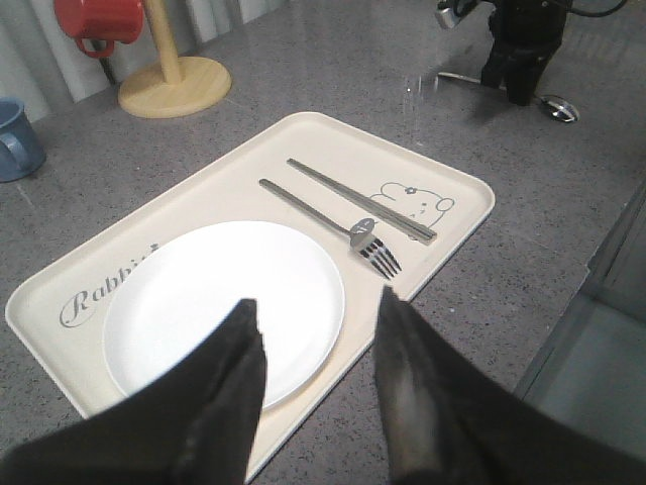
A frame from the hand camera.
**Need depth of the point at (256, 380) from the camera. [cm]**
10.7 cm

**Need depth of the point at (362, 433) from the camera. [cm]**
32.5 cm

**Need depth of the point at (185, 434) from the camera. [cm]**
6.5 cm

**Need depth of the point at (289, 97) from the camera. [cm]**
64.7 cm

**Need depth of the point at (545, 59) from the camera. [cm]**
53.4 cm

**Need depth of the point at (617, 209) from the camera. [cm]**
45.9 cm

